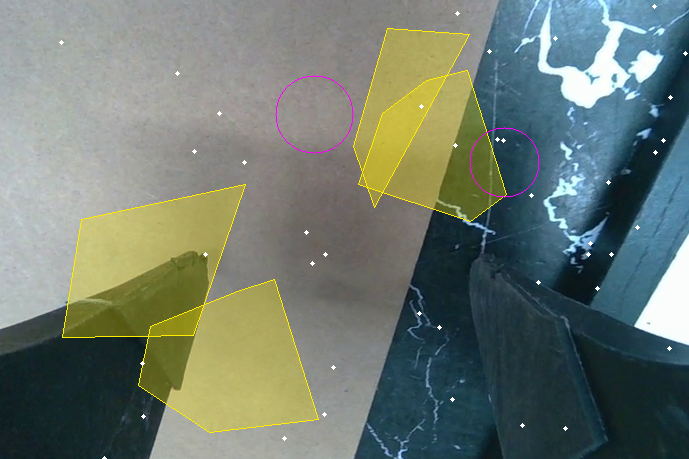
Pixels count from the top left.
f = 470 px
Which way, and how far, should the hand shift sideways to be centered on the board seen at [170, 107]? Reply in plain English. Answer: The TCP must translate sideways to align with the board seen at [170, 107], by 5 cm to the left.
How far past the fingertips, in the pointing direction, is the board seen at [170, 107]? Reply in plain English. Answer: Looking down the gripper's axis, the fingertips are behind the board seen at [170, 107] by 4 cm.
